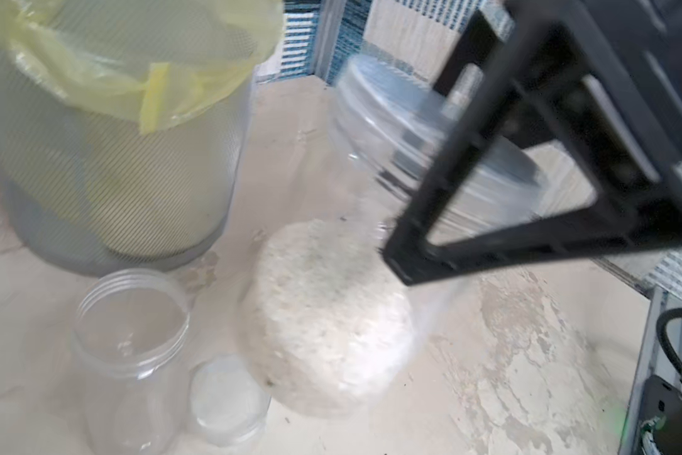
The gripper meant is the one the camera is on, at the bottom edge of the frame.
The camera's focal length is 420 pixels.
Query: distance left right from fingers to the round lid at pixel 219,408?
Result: It's 4 in to the left.
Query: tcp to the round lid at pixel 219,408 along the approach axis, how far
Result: 7 in in the pointing direction.
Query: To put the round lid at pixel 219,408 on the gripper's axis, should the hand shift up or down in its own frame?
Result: The gripper should go down.
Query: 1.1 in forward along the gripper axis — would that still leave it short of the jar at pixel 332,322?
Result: yes
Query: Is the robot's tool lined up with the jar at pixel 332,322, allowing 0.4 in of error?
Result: no
